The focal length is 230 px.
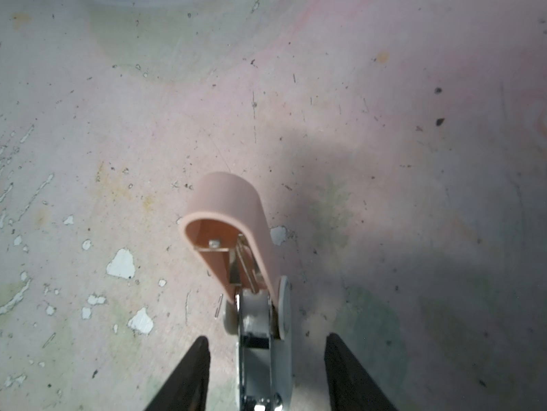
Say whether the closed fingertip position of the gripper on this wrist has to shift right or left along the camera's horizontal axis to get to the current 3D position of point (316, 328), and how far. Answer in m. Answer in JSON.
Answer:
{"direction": "right", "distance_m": 0.026}

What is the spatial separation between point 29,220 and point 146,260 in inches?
4.14

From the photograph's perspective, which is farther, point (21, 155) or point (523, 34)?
point (21, 155)

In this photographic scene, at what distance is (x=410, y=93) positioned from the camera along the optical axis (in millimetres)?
123

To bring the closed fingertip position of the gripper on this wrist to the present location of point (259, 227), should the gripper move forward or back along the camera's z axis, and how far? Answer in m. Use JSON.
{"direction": "back", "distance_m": 0.022}

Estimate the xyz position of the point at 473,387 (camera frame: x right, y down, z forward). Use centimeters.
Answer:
(8.5, 7.2, 9.8)

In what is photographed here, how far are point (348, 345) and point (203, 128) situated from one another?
0.450ft

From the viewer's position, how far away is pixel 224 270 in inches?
3.67

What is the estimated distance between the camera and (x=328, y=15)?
0.139m

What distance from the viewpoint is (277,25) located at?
0.145m

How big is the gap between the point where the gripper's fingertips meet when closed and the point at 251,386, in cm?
2.5

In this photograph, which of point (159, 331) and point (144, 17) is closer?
point (159, 331)

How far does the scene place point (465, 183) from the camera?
0.367 feet

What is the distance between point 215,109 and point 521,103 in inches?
6.04

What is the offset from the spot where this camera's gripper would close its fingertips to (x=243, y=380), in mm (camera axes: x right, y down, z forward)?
(-9, 20, 10)

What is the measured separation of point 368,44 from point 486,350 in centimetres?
14.9

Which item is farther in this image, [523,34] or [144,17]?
[144,17]

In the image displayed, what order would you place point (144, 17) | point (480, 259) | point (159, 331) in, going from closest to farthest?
point (480, 259), point (159, 331), point (144, 17)

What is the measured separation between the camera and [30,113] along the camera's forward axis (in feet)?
0.578

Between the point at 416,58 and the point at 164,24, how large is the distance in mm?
161

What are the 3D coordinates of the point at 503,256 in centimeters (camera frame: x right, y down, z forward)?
(10.0, 2.1, 10.4)

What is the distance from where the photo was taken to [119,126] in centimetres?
15.7

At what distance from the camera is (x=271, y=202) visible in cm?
12.8

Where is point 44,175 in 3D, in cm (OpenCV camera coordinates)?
(-16.8, -2.0, 16.4)

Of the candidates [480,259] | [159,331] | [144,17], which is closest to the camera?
[480,259]

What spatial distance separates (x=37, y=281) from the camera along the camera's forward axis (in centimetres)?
15.1

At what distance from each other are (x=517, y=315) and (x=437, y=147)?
0.247 ft
